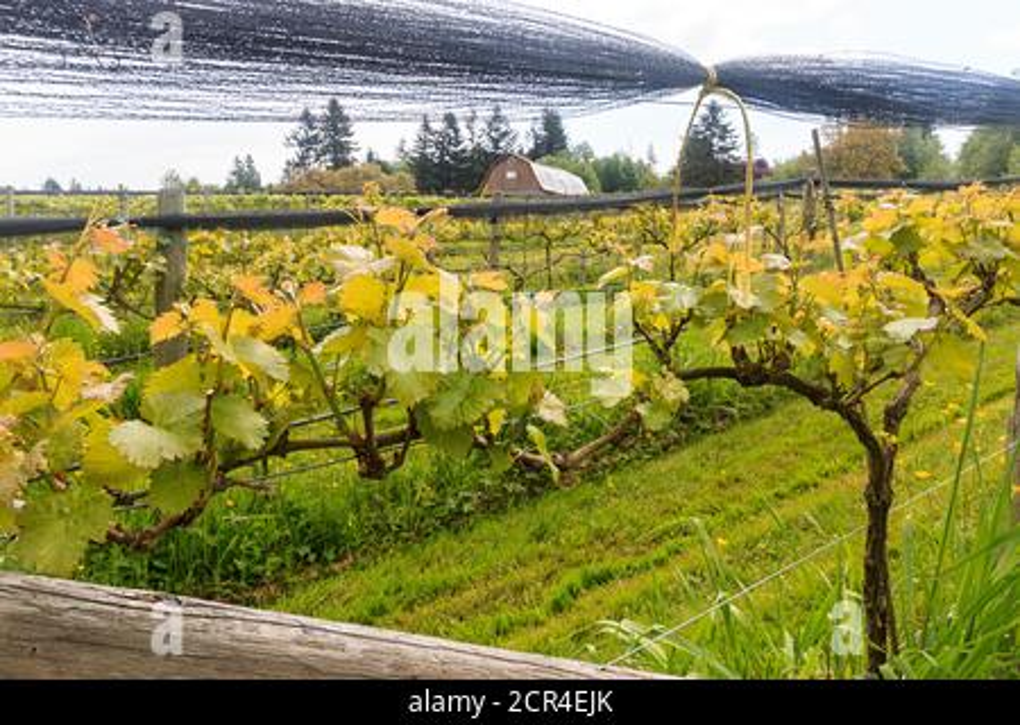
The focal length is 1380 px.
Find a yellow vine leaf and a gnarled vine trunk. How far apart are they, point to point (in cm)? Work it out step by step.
Yellow vine leaf: pixel (82, 306), depth ≈ 201.6 cm
Gnarled vine trunk: pixel (878, 560), depth ≈ 297.5 cm
Gap across the image ≈ 150.8 cm
Depth gap = 297.5 - 201.6 = 95.9 cm
Straight-line distance = √(gap across the image² + depth gap²) = √(150.8² + 95.9²) = 178.7 cm
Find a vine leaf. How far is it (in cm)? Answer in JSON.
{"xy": [62, 529], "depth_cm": 195.1}
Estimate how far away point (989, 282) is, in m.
3.298
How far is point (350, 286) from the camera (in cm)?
208.4
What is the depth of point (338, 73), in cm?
262.5
